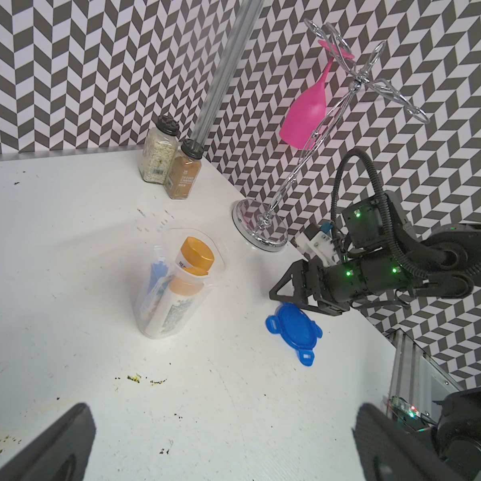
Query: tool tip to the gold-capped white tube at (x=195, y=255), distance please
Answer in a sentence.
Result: The separation between the fingertips and the gold-capped white tube at (x=195, y=255) measures 21.4 cm.
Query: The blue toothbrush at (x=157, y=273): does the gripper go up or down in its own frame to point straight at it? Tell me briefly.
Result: Shift down.
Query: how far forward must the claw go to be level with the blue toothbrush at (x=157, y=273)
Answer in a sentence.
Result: The blue toothbrush at (x=157, y=273) lies ahead of the gripper tips, along the gripper axis, by 19.5 cm.
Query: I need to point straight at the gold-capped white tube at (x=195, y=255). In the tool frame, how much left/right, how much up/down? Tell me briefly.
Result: You'd move 1.8 cm left and 4.6 cm down.
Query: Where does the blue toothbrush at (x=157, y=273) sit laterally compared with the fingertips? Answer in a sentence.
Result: Measured left/right from the fingertips, the blue toothbrush at (x=157, y=273) sits 5.9 cm left.
